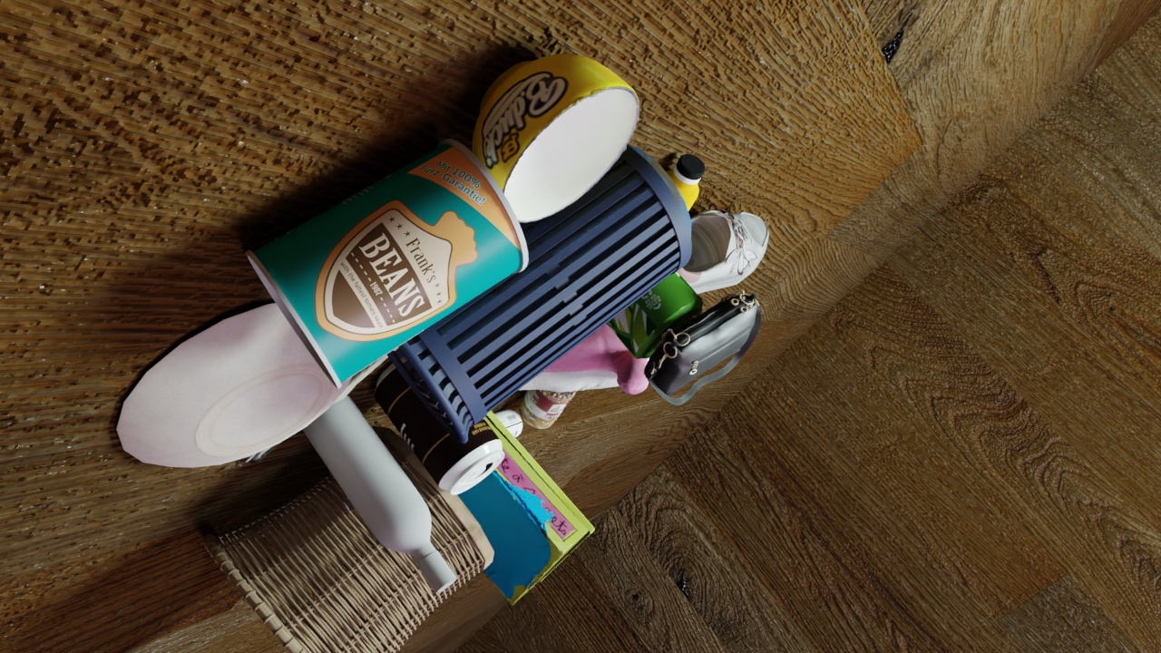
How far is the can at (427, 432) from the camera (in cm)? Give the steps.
Opposite edges: (391, 364), (479, 483)
True size ≈ 14.0 cm
Size in the image = sqrt((479 - 391)^2 + (483 - 364)^2) = 148 px
Focal length ≈ 830 px
Depth = focal length * true size / size in the image = 830 * 14.0 / 148 = 78.5 cm
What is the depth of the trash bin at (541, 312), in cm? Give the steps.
Opposite edges: (416, 394), (673, 186)
True size ≈ 26.5 cm
Size in the image = sqrt((673 - 416)^2 + (394 - 186)^2) = 331 px
Depth = focal length * true size / size in the image = 830 * 26.5 / 331 = 66.5 cm
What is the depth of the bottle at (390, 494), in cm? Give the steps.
Opposite edges: (323, 413), (449, 586)
True size ≈ 19.2 cm
Size in the image = sqrt((449 - 323)^2 + (586 - 413)^2) = 214 px
Depth = focal length * true size / size in the image = 830 * 19.2 / 214 = 74.5 cm
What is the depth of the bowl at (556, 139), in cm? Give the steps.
Opposite edges: (489, 173), (628, 84)
True size ≈ 11.1 cm
Size in the image = sqrt((628 - 489)^2 + (173 - 84)^2) = 165 px
Depth = focal length * true size / size in the image = 830 * 11.1 / 165 = 55.8 cm
